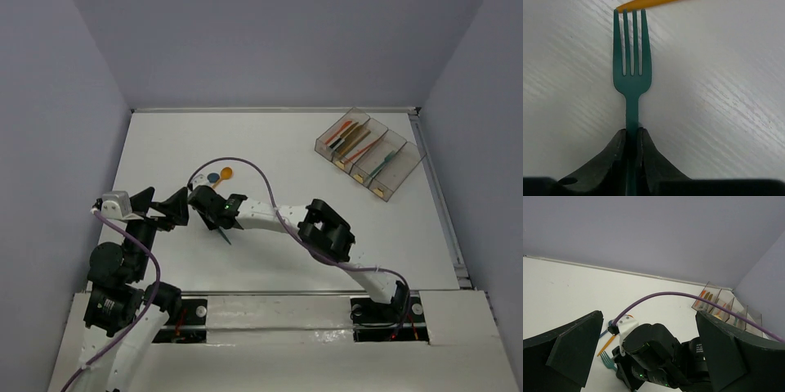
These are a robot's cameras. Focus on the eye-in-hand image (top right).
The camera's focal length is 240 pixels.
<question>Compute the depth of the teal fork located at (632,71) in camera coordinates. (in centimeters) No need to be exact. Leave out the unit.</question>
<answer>14</answer>
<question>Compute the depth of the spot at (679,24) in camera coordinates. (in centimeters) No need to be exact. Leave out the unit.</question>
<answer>14</answer>
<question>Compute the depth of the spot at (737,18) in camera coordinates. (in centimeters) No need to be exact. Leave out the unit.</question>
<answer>14</answer>
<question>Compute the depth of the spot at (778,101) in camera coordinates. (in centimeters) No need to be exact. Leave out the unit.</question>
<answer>15</answer>
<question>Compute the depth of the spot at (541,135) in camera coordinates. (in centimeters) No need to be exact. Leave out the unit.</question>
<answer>15</answer>
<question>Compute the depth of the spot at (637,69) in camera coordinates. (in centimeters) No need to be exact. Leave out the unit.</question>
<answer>14</answer>
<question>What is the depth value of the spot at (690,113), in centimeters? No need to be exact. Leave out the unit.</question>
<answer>15</answer>
